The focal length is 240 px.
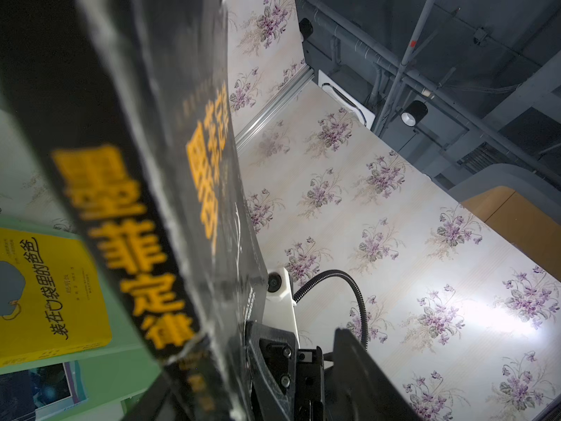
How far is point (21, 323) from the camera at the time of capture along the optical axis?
8.73 inches

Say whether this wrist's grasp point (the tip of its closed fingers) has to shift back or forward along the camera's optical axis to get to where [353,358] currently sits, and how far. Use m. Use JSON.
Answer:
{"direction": "back", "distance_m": 0.017}

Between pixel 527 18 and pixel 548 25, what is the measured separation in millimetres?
147

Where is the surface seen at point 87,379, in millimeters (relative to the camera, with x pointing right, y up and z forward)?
(-325, -265, 388)

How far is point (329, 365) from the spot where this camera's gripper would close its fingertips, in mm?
231

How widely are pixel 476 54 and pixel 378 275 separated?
8.899 ft

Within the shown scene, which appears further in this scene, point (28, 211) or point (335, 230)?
point (335, 230)

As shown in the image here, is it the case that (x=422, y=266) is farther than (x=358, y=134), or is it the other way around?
(x=358, y=134)

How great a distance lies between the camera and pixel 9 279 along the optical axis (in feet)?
0.773

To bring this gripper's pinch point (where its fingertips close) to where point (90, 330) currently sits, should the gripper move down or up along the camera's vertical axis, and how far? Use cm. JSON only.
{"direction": "down", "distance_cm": 8.1}

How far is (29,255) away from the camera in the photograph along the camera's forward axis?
0.265 metres

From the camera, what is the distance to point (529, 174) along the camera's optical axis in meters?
1.820

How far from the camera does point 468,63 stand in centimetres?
229.3

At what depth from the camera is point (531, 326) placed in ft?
2.002

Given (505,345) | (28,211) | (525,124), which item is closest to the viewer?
(28,211)

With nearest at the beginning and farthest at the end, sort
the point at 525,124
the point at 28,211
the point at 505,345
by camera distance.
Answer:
the point at 28,211, the point at 505,345, the point at 525,124

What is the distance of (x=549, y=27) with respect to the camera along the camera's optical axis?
6.101ft

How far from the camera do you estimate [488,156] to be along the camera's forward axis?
2.219 metres

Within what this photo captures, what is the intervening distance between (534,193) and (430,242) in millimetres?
1842

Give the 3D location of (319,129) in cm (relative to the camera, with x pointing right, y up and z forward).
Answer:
(13.0, 25.4, 79.6)

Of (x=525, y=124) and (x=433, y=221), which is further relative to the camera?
(x=525, y=124)

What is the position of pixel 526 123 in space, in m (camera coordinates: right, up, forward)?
(2.006, 0.666, 1.997)

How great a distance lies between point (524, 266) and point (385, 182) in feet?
1.275

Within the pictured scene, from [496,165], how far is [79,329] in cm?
264.6

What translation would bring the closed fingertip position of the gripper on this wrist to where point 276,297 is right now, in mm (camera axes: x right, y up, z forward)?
(-1, -42, 173)

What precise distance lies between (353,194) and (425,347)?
0.429 metres

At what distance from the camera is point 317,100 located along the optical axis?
812 mm
